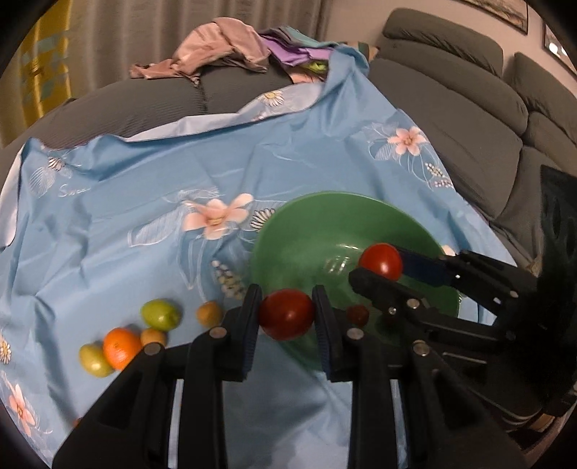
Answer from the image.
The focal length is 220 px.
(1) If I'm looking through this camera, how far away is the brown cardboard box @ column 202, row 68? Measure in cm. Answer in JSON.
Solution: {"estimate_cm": null}
